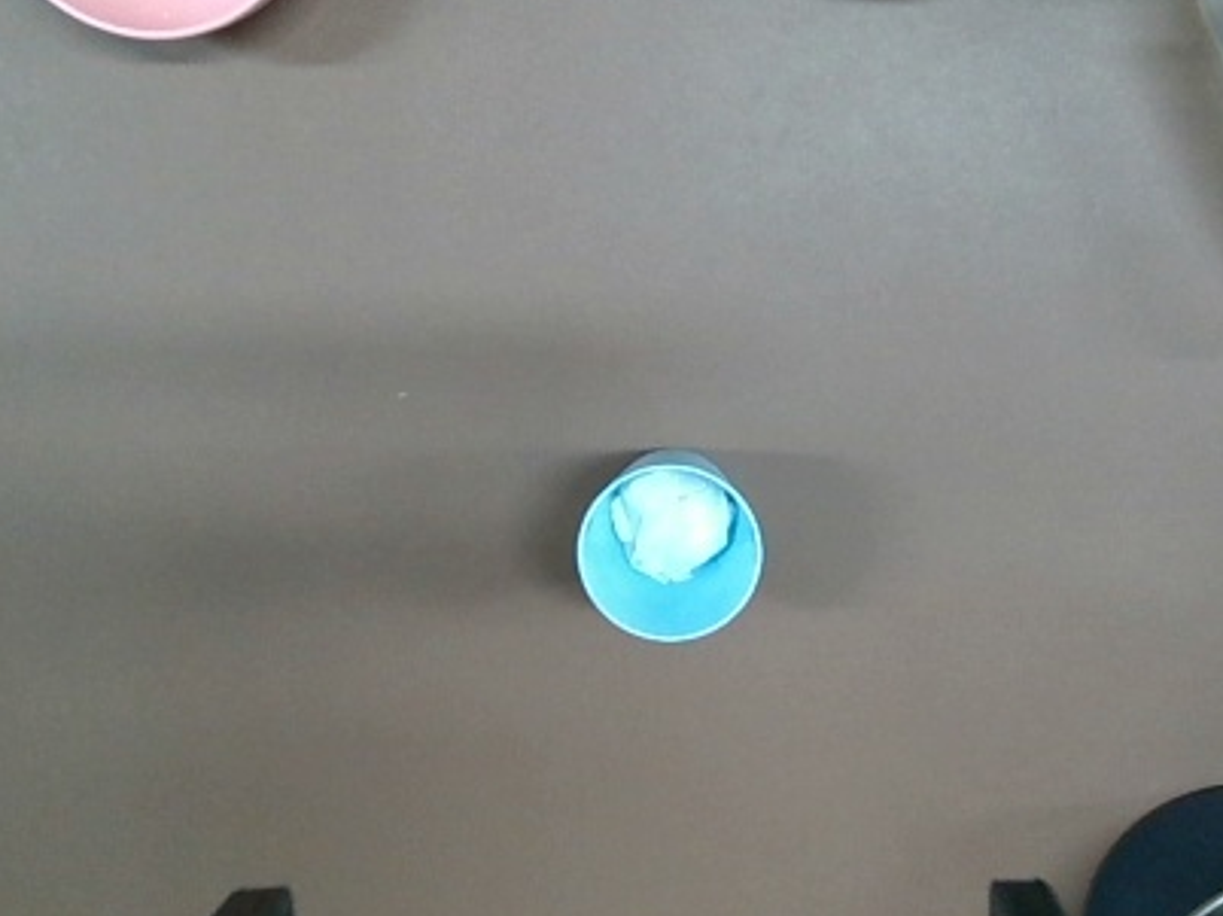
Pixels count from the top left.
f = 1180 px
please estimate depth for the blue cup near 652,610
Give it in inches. 20.6 inches
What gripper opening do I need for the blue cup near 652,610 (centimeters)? 8.5 centimeters
